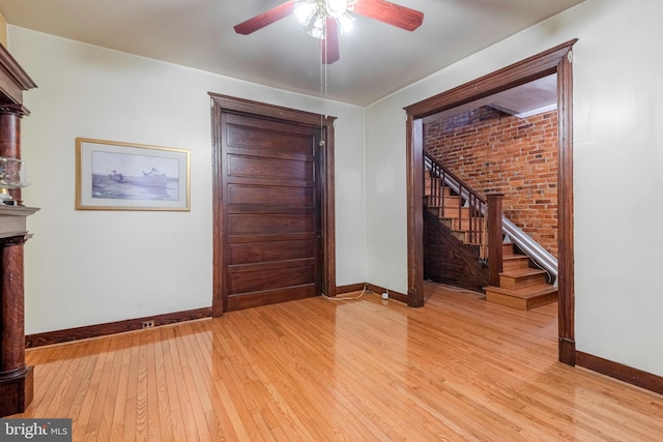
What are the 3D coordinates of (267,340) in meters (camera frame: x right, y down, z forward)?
(-0.57, 1.06, 2.71)

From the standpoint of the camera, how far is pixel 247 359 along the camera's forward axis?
7.63 feet

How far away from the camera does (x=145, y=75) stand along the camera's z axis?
295cm

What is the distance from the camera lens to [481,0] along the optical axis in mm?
2170

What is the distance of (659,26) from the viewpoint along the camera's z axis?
6.10 feet

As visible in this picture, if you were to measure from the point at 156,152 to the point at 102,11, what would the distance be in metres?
1.15

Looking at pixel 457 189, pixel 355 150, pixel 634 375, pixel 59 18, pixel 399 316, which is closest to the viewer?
pixel 634 375

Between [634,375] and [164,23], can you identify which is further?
[164,23]

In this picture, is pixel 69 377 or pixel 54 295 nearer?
pixel 69 377

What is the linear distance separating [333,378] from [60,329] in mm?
2393

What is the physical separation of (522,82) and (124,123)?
11.8ft

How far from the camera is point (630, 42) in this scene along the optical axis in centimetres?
198

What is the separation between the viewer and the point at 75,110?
8.74 feet

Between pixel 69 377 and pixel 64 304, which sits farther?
pixel 64 304

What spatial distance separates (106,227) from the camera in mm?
2785

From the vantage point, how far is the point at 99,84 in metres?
2.75

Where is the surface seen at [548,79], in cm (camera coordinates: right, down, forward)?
(244, -160, 342)

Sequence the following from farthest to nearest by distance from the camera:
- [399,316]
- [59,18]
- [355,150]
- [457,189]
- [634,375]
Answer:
1. [457,189]
2. [355,150]
3. [399,316]
4. [59,18]
5. [634,375]

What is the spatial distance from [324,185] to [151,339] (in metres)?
2.56

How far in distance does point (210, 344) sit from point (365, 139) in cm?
324

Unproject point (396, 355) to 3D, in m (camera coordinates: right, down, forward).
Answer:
(0.51, 1.06, 2.40)

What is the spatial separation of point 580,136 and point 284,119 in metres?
2.96

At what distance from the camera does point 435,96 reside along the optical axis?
3.30 metres
